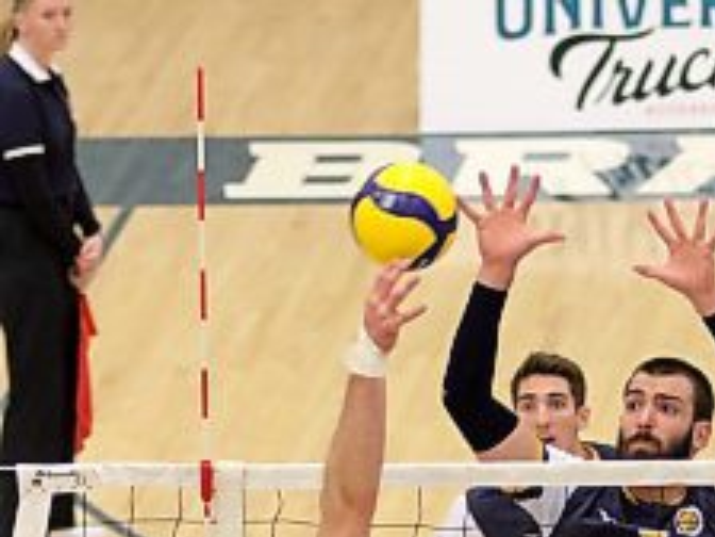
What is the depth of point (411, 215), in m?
17.44
